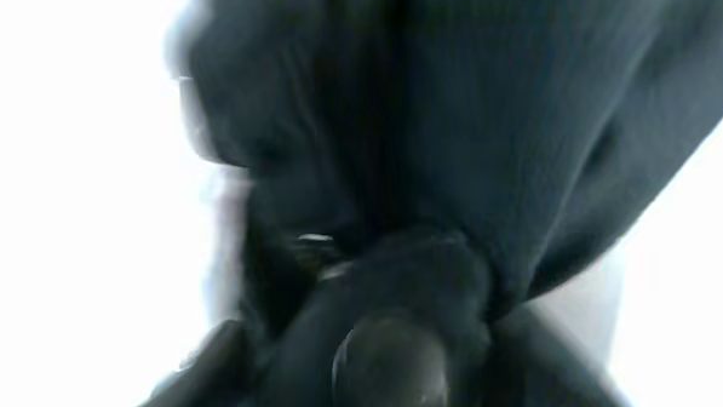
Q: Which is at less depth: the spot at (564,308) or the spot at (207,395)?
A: spot at (207,395)
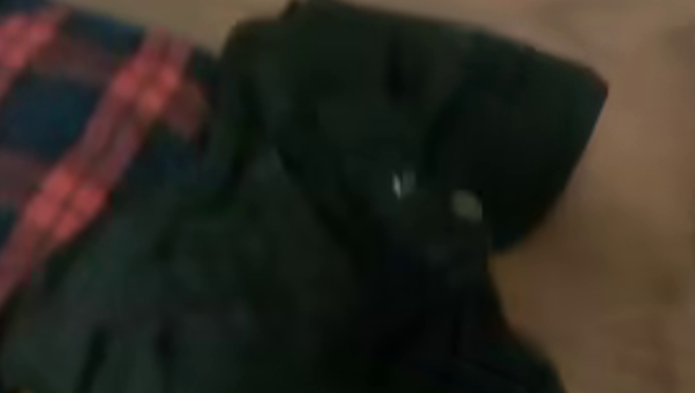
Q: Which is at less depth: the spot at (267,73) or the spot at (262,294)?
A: spot at (262,294)
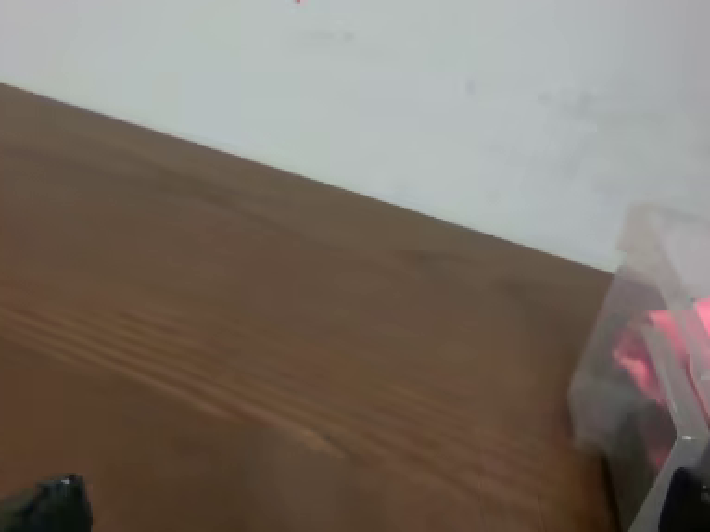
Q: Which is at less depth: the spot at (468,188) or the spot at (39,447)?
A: spot at (39,447)
